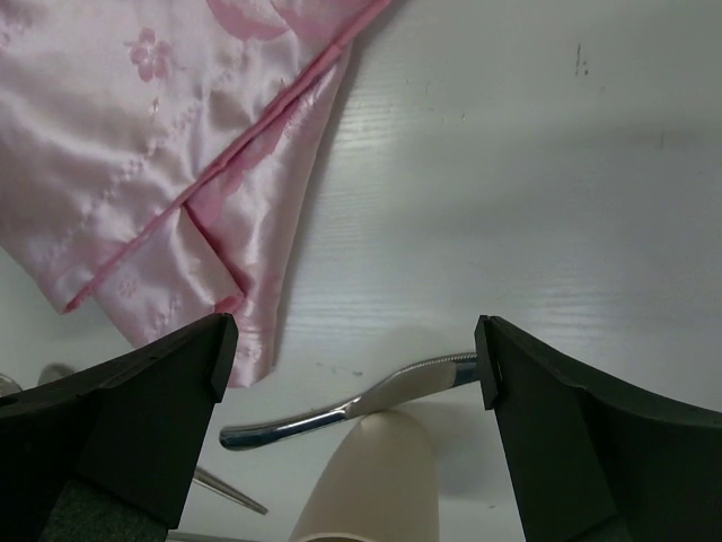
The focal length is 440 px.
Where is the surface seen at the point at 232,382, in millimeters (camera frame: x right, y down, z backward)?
(-93, 77, -296)

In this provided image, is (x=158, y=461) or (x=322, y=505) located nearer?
(x=158, y=461)

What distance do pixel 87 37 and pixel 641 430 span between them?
0.30 meters

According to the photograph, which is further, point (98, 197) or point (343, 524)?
point (98, 197)

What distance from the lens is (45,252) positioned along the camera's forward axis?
0.914 ft

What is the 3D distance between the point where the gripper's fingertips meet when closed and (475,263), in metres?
0.12

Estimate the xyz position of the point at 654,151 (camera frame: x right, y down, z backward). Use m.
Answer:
(0.135, -0.055, -0.208)

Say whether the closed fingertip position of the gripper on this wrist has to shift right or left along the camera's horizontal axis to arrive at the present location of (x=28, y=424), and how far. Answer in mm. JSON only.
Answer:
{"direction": "left", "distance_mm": 45}

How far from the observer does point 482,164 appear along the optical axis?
0.739 ft

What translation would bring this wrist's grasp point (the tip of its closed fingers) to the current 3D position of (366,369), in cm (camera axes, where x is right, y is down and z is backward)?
(0.3, 4.6, -13.5)

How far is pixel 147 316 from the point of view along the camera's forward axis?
276 mm

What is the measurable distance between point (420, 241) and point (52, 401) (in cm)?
19.3

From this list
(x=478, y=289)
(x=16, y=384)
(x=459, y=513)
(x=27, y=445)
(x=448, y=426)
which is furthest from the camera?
(x=16, y=384)

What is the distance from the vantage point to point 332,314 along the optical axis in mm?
274

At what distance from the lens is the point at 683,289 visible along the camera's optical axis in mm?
227

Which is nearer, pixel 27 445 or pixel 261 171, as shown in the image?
pixel 27 445

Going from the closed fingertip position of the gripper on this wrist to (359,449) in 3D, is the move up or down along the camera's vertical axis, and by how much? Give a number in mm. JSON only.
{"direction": "down", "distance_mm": 85}

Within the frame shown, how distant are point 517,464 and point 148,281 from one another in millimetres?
235

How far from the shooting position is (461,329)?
260mm

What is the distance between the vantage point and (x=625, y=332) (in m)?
0.24

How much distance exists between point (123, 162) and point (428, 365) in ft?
0.70

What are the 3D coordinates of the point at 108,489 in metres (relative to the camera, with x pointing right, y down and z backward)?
(-0.050, 0.042, -0.084)

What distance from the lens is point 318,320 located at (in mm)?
278

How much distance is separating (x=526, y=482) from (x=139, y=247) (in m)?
0.24

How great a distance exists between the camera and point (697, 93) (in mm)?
197

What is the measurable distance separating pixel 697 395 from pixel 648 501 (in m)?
0.24

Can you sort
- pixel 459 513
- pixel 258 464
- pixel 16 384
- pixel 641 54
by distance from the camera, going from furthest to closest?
pixel 16 384, pixel 258 464, pixel 459 513, pixel 641 54
